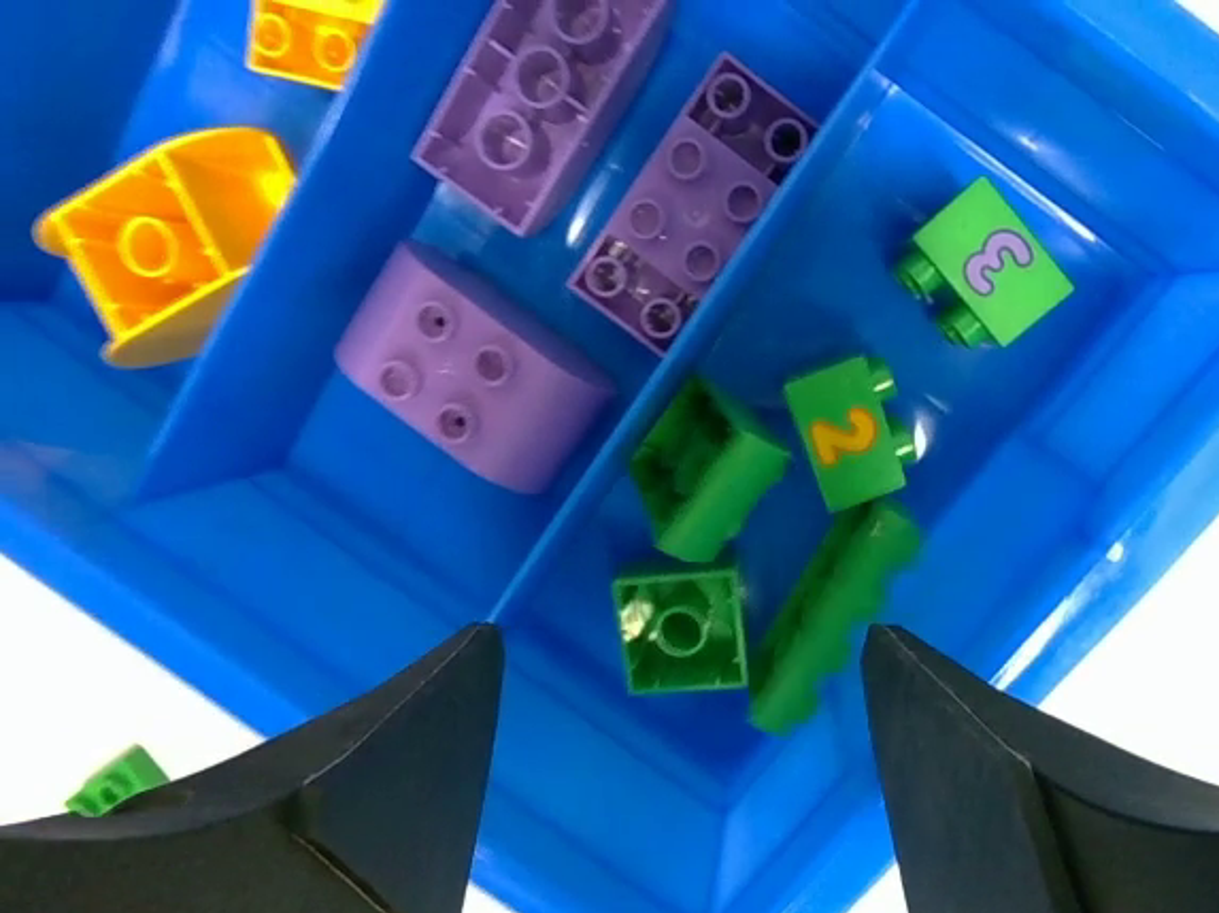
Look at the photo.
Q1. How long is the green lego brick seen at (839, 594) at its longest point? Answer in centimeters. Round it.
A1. 7 cm

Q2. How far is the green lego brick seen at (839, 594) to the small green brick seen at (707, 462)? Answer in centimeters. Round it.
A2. 5 cm

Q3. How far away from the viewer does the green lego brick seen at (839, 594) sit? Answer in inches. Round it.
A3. 8 in

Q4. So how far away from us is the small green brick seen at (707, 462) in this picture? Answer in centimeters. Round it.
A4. 20 cm

